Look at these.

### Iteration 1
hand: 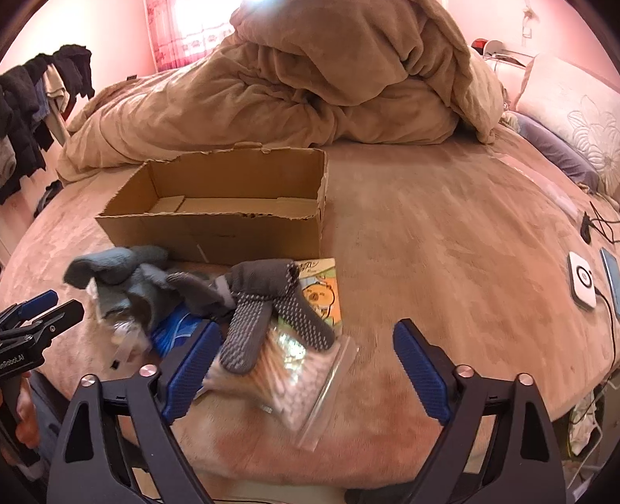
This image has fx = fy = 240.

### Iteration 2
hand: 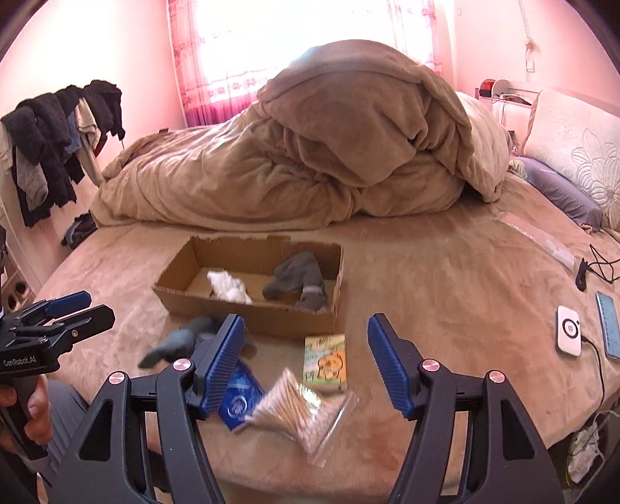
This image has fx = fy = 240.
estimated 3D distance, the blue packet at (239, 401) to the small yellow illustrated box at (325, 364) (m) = 0.102
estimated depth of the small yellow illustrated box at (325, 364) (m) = 0.233
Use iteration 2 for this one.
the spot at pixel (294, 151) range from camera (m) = 0.470
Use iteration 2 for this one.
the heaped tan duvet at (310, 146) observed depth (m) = 0.435
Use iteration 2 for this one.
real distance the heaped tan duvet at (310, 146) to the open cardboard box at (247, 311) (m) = 0.328
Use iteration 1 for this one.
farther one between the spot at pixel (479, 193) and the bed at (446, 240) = spot at pixel (479, 193)
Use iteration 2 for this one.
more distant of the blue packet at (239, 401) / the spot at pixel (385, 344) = blue packet at (239, 401)
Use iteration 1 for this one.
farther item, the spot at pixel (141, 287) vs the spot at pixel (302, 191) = spot at pixel (302, 191)
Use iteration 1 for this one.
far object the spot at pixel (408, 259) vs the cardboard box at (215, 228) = spot at pixel (408, 259)
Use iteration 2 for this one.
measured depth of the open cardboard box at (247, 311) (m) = 0.260
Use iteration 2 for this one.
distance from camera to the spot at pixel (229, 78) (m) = 2.130
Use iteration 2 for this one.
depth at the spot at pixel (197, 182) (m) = 0.496
